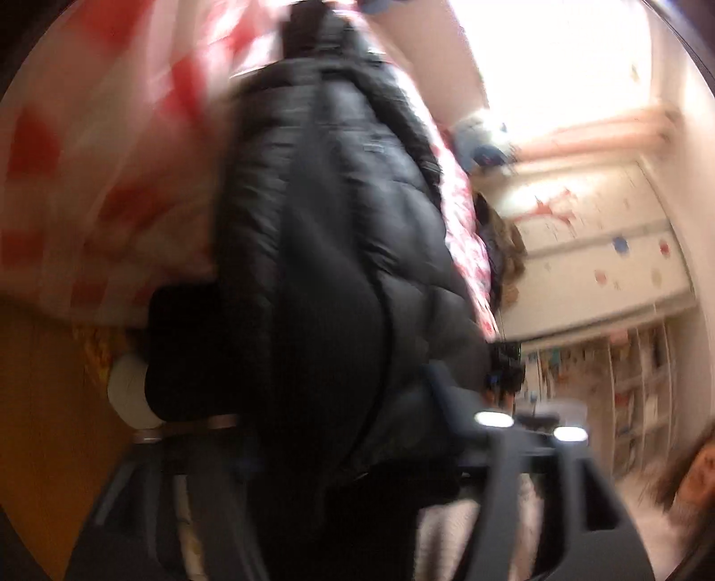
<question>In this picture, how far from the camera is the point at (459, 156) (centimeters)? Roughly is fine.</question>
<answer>140 cm</answer>
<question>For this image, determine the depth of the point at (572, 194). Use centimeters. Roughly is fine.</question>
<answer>146 cm</answer>
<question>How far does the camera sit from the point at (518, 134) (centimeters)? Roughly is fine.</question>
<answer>121 cm</answer>
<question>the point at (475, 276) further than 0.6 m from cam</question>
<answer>Yes</answer>
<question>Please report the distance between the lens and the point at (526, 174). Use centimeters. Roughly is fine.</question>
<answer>158 cm</answer>
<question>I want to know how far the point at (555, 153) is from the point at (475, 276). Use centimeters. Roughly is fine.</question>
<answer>117 cm</answer>
